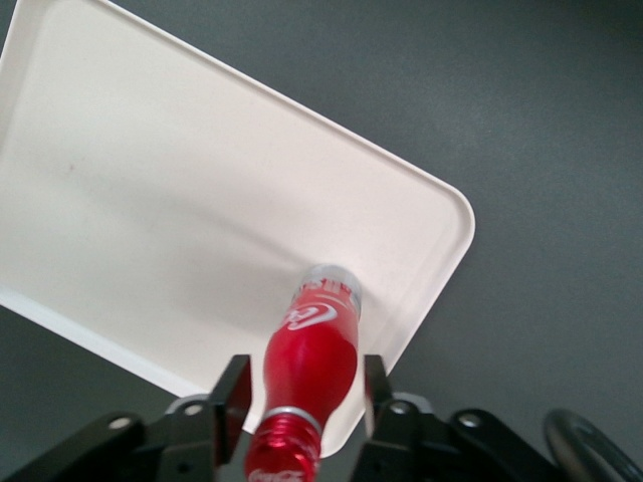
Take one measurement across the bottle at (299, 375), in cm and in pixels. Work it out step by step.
True span: about 3.9 cm
Endpoints: (263, 368), (351, 385)
Span in the image = sqrt((351 - 263)^2 + (385 - 368)^2) = 90 px
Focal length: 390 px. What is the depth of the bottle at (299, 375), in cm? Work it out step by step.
Depth = focal length * true span / span in the image = 390 * 3.9 / 90 = 16.9 cm
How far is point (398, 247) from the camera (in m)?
0.29
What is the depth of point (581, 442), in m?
0.15
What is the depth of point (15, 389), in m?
0.34
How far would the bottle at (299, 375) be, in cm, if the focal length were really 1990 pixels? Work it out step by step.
Depth = focal length * true span / span in the image = 1990 * 3.9 / 90 = 86.2 cm
